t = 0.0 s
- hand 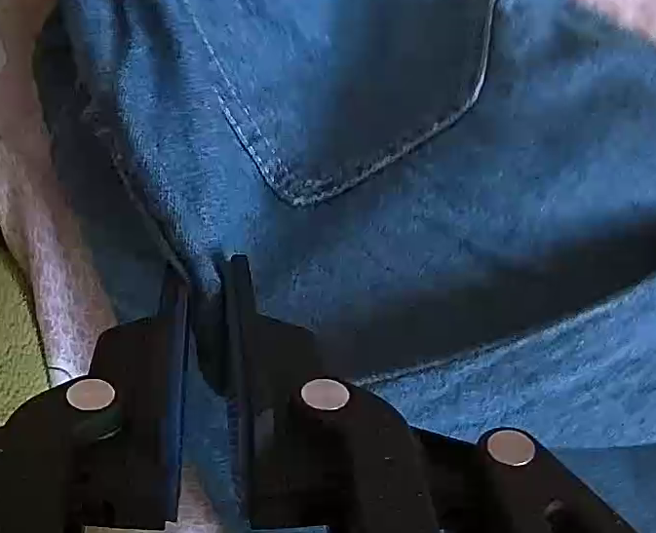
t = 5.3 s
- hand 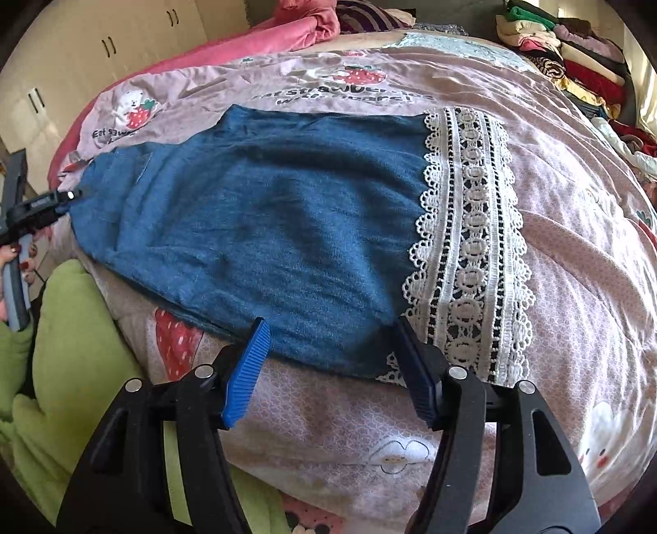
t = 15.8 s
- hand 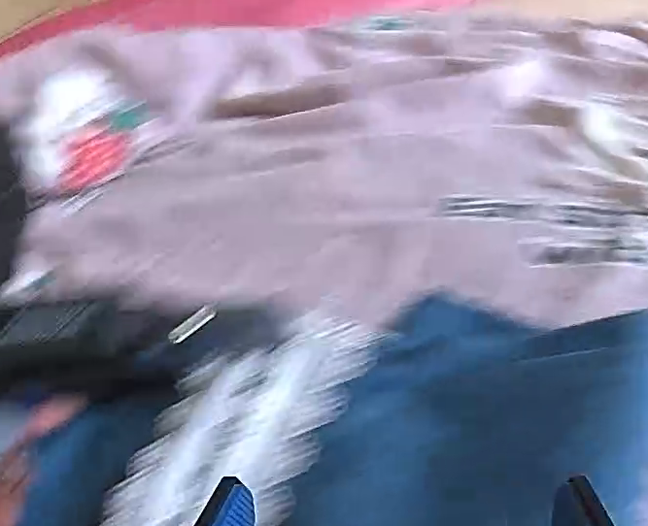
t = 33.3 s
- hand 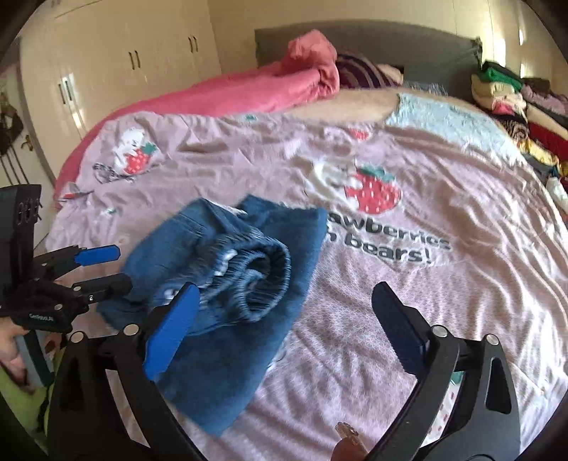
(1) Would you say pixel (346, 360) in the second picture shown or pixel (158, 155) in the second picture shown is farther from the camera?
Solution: pixel (158, 155) in the second picture shown
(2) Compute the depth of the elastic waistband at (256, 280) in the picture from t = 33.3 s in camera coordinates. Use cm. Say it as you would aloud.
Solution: eighteen centimetres
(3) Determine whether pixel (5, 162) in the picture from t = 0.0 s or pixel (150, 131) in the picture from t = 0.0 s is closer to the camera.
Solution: pixel (150, 131) in the picture from t = 0.0 s
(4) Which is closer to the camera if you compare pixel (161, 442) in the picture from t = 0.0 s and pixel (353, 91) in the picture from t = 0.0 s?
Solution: pixel (161, 442) in the picture from t = 0.0 s
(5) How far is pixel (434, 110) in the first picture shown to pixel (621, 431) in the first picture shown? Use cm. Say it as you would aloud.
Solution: ten centimetres
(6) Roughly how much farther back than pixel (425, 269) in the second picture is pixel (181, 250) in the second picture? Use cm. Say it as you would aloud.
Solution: four centimetres
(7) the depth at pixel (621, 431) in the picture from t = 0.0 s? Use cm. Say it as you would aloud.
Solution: fourteen centimetres
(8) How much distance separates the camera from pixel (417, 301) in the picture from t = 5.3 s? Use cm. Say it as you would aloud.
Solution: twelve centimetres
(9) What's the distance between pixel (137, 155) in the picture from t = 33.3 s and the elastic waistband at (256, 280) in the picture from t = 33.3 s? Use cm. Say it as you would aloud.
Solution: fifty-three centimetres
